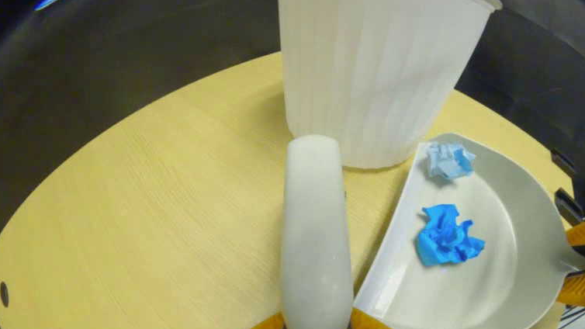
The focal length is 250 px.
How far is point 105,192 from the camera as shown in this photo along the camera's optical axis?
0.274m

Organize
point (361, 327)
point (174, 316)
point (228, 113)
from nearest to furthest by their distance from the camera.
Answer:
point (361, 327) < point (174, 316) < point (228, 113)

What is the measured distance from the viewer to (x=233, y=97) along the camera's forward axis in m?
0.401

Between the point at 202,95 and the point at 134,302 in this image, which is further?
the point at 202,95

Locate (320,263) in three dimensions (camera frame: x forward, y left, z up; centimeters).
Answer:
(10.8, -1.3, -5.4)

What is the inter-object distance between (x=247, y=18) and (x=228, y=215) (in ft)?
1.386

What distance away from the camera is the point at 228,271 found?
211 mm

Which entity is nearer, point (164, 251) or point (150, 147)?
point (164, 251)

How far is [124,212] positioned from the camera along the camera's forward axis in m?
0.253

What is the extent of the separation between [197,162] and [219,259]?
0.477 feet

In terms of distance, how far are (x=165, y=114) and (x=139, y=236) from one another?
243mm

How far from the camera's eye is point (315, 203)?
0.131m

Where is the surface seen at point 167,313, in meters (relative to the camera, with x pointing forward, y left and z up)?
(0.177, 0.129, -0.159)

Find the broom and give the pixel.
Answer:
(316, 228)

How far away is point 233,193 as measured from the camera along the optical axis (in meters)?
0.270

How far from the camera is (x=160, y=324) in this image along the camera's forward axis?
0.552 ft

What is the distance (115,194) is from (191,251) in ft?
0.517

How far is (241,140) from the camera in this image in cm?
32.8
